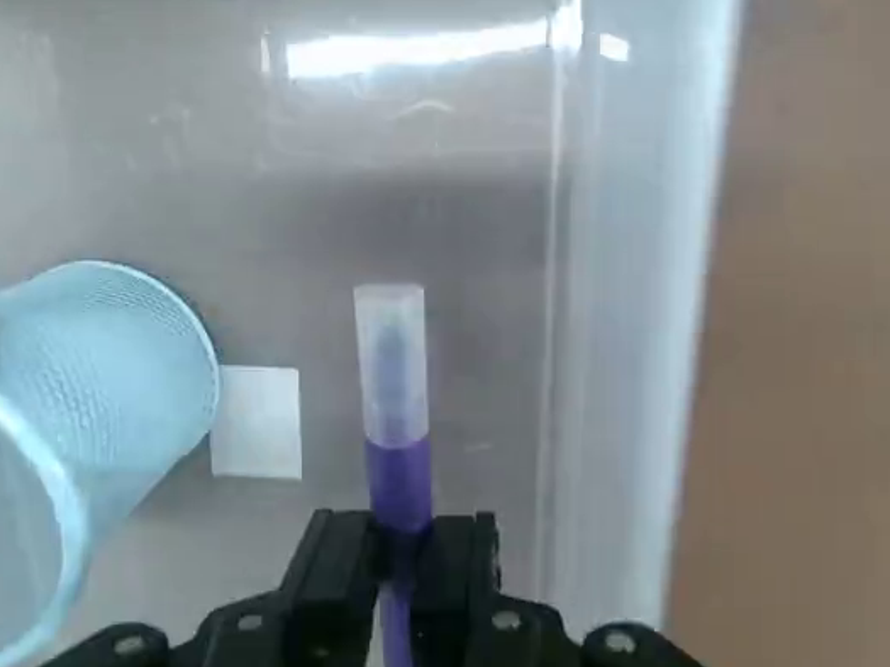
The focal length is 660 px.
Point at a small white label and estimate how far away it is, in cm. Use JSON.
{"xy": [258, 421], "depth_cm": 24.6}
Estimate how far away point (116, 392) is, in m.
0.189
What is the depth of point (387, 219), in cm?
22.2
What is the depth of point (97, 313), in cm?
20.0
